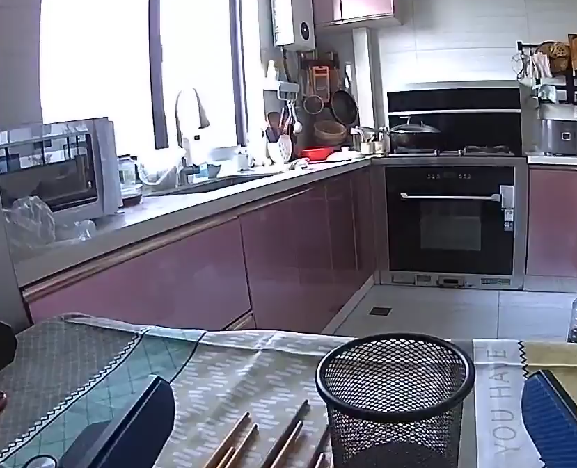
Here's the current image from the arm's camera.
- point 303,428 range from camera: 0.32 metres.
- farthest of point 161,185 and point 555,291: Point 555,291.
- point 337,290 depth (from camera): 2.05 metres.
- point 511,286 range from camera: 2.21 metres.
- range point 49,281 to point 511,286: 2.30 metres.
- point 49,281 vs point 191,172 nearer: Point 49,281.
